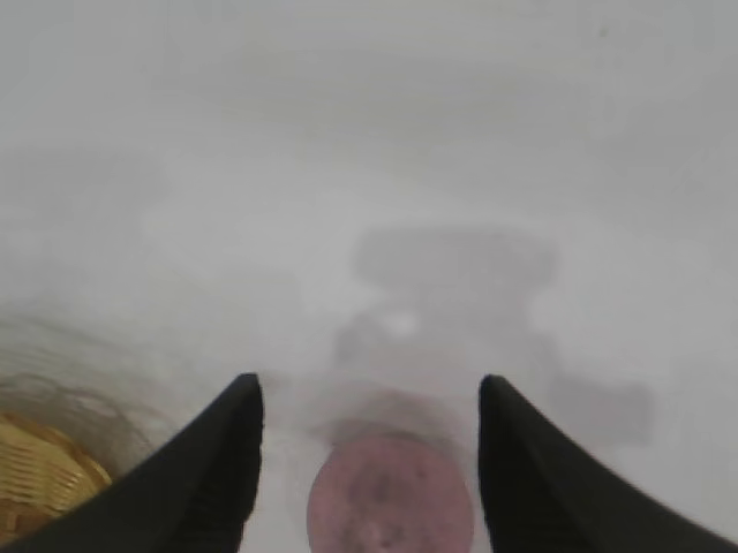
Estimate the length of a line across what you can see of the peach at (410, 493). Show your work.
Physical size ≈ 6.1 cm
Edge pixels: (310, 493), (469, 493)
Size in pixels = 469 − 310 = 159 px
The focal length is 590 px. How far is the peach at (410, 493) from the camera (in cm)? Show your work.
Depth = focal length × physical size / size in pixels = 590 × 6.1 / 159 = 22.6 cm
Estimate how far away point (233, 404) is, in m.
0.103
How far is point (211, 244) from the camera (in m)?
0.264
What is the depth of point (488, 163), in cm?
24.9
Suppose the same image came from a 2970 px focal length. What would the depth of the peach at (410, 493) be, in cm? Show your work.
Depth = focal length × physical size / size in pixels = 2970 × 6.1 / 159 = 113.9 cm
